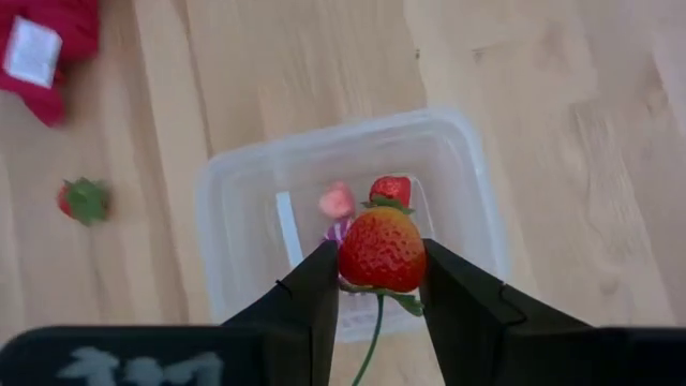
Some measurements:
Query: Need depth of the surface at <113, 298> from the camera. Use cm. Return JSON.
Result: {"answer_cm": 29.1}
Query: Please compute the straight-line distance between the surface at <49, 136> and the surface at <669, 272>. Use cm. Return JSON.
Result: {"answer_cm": 53.2}
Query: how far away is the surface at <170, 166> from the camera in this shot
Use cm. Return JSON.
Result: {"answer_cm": 29.8}
